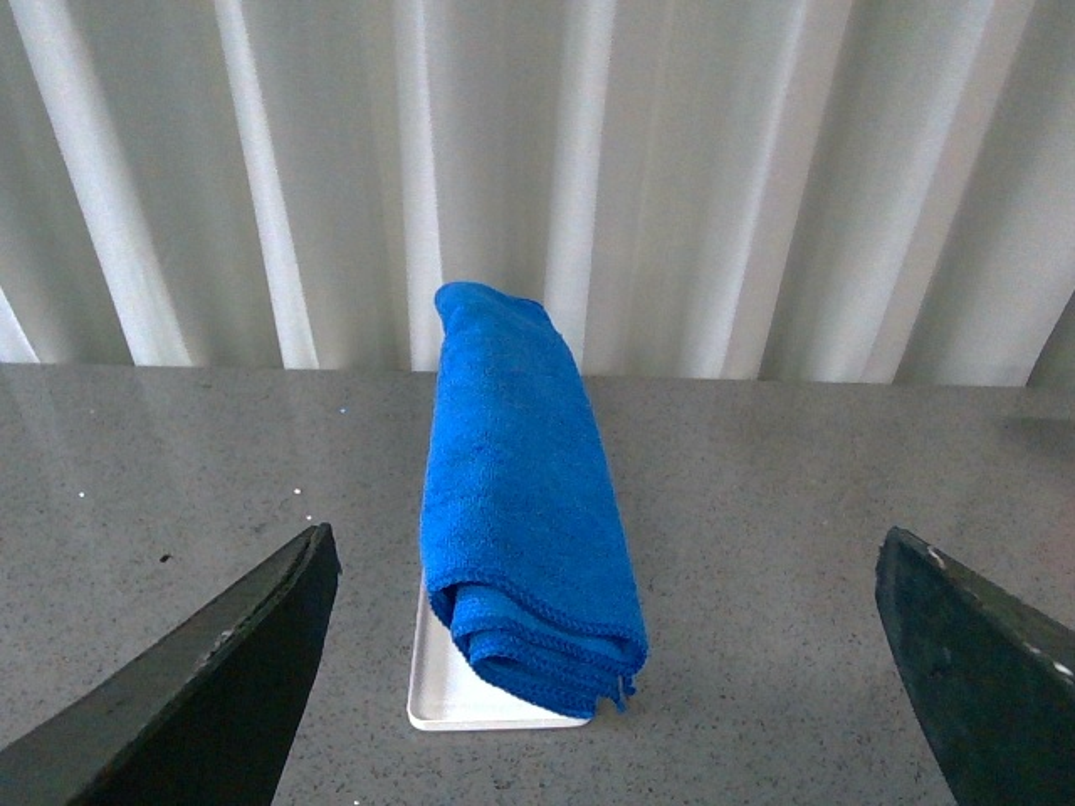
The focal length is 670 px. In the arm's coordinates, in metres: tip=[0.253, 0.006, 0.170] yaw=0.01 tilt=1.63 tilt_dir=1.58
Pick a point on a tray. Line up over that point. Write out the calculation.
Tray: at (456, 696)
Going straight down, the gripper lands: below the picture
Error right in the picture: about -0.049 m
Error up in the picture: about 0.195 m
Picture right, in the arm's axes = (cos(yaw), sin(yaw)) = (cos(0.01), sin(0.01)) = (1.000, 0.010)
Picture up, in the arm's axes = (-sin(yaw), cos(yaw)) = (-0.010, 1.000)
Move = error right * picture right + error up * picture up = -0.049 * (1.000, 0.010) + 0.195 * (-0.010, 1.000) = (-0.051, 0.195) m
New position = tip + move = (0.253, 0.006) + (-0.051, 0.195) = (0.202, 0.201) m
Distance to move = sqrt((-0.051)^2 + 0.195^2) = 0.202 m
Already lined up (within 0.02 m)? 0.202 >= 0.02, so no
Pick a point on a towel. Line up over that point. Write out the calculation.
Towel: at (529, 506)
Going straight down, the gripper lands: below the picture
Error right in the picture: about -0.009 m
Error up in the picture: about 0.187 m
Picture right, in the arm's axes = (cos(yaw), sin(yaw)) = (cos(0.01), sin(0.01)) = (1.000, 0.010)
Picture up, in the arm's axes = (-sin(yaw), cos(yaw)) = (-0.010, 1.000)
Move = error right * picture right + error up * picture up = -0.009 * (1.000, 0.010) + 0.187 * (-0.010, 1.000) = (-0.011, 0.187) m
New position = tip + move = (0.253, 0.006) + (-0.011, 0.187) = (0.242, 0.193) m
Distance to move = sqrt((-0.011)^2 + 0.187^2) = 0.187 m
Already lined up (within 0.02 m)? 0.187 >= 0.02, so no
